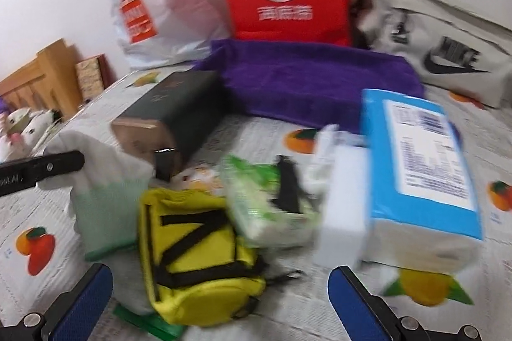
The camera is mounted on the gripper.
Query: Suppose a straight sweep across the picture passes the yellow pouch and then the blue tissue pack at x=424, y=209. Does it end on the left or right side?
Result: Right.
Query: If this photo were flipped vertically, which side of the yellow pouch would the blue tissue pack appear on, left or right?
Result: Right.
